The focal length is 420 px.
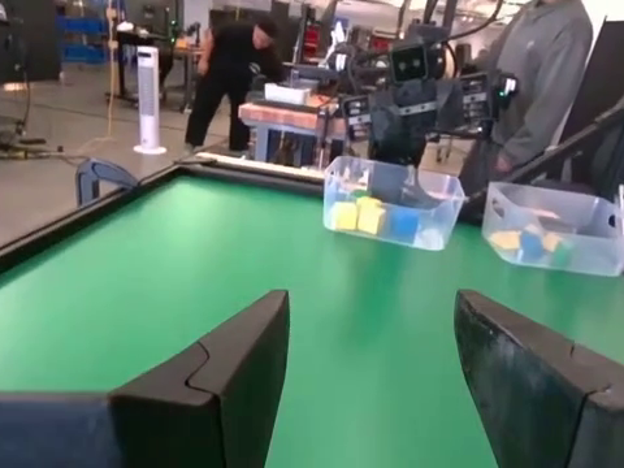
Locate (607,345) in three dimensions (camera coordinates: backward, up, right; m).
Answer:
(-0.411, -0.114, 0.304)

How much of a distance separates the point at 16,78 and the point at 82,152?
992mm

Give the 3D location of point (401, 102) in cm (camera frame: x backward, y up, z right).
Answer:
(-52.2, 16.5, 11.2)

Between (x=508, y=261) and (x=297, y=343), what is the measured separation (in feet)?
1.182

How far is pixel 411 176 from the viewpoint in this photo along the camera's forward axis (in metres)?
0.666

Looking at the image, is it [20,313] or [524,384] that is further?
[20,313]

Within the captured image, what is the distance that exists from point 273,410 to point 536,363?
5.3 cm

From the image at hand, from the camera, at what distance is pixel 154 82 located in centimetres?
366.9

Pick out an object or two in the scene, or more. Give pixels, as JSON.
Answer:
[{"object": "person", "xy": [558, 78]}]

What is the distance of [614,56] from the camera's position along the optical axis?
288.2 centimetres

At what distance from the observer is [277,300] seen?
0.098 meters

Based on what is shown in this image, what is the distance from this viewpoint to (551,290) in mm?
508

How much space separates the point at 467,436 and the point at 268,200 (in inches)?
19.10

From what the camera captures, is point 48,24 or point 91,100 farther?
point 91,100

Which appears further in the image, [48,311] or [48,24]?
[48,24]

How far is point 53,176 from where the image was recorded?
3091mm

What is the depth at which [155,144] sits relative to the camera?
3.824 meters

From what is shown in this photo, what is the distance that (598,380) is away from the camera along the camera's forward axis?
0.059 m
